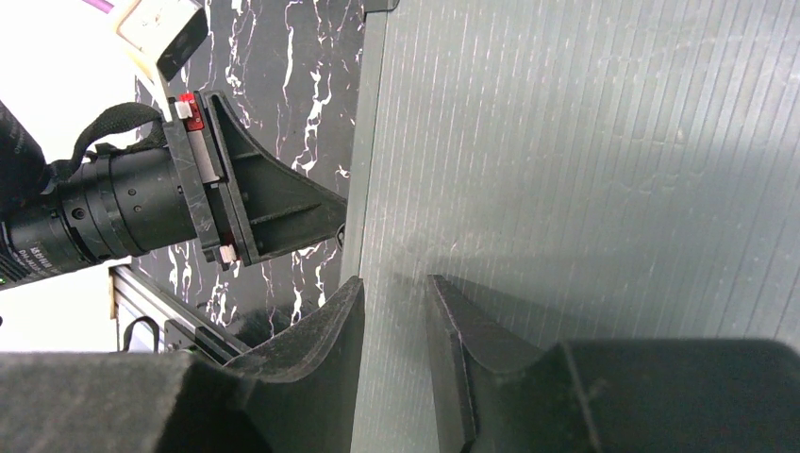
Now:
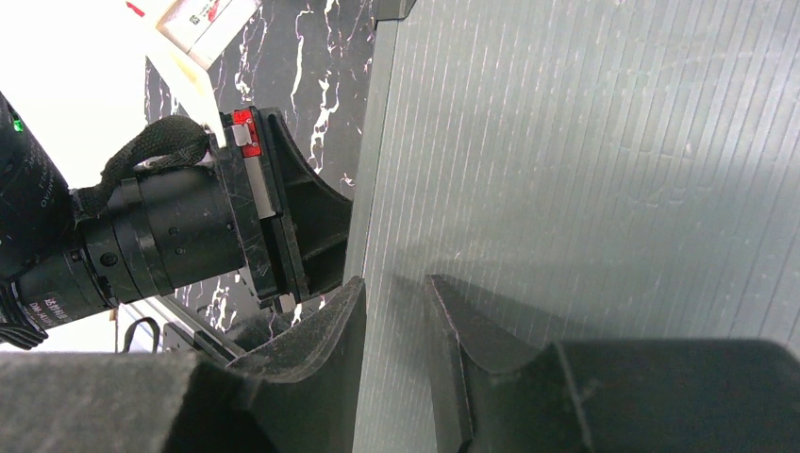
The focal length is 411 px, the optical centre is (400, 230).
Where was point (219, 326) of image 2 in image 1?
[220, 321]
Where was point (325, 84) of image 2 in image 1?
[317, 76]
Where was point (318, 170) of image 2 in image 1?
[312, 162]
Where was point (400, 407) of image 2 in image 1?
[402, 397]
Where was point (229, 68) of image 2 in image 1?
[219, 62]
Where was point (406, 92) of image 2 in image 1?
[397, 85]
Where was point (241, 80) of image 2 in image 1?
[231, 74]
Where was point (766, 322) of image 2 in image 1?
[759, 304]
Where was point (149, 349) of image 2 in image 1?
[150, 346]
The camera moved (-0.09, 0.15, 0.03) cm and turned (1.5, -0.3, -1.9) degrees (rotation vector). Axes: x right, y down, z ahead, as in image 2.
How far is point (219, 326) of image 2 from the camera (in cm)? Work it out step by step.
In image 1: (220, 321)
Lens distortion: small
Corrected for the turn = (220, 321) rotated by (-1.5, 0.3, 1.9) degrees = (218, 326)
Parallax in x = 218 − 219 = -1 px, too small to triangulate
Depth by eye ≈ 46.9 cm
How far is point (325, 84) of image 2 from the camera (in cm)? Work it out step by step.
In image 1: (317, 76)
Lens distortion: small
Corrected for the turn = (317, 76) rotated by (-1.5, 0.3, 1.9) degrees = (325, 86)
Parallax in y = 86 − 84 = 2 px, too small to triangulate
Depth by eye ≈ 32.9 cm
